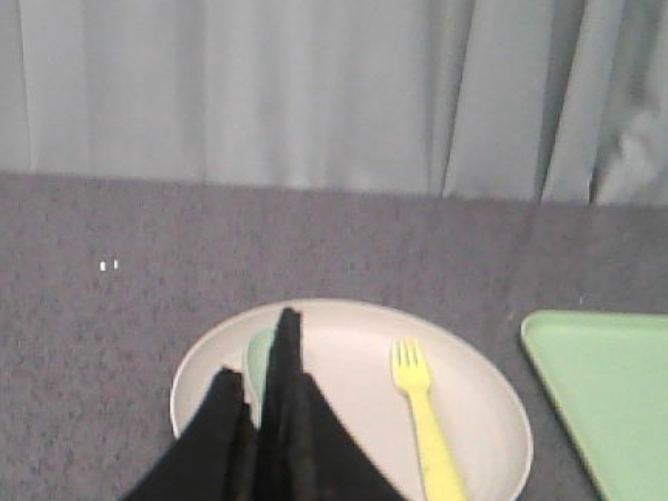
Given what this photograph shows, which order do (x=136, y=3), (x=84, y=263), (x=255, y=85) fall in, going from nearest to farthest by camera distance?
1. (x=84, y=263)
2. (x=136, y=3)
3. (x=255, y=85)

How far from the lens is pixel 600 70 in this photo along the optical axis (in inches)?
31.11

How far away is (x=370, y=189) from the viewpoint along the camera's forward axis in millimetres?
846

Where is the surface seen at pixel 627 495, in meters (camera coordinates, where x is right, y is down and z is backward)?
(0.181, 0.152, -0.491)

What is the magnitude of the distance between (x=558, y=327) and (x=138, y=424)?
0.35m

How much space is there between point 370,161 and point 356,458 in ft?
2.45

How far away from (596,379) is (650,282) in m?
0.18

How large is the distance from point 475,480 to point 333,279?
247mm

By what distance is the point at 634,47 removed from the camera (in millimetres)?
803

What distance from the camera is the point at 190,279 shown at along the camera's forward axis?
2.133ft

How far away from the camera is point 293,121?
0.80 metres

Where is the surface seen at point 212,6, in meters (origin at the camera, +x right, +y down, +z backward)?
(-0.118, -0.236, -0.730)

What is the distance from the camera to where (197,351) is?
515 mm

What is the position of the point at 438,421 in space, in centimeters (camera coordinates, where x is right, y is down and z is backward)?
(6.9, 11.4, -51.6)

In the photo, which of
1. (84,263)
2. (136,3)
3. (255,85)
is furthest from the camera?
(255,85)

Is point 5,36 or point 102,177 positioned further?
point 102,177

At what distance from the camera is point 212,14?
734 millimetres

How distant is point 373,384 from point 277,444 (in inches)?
17.51

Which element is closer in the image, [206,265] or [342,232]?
[206,265]

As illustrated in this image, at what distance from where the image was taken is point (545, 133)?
2.725 ft

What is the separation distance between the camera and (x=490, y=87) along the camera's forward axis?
0.79 meters

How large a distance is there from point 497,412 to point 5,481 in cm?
31.4
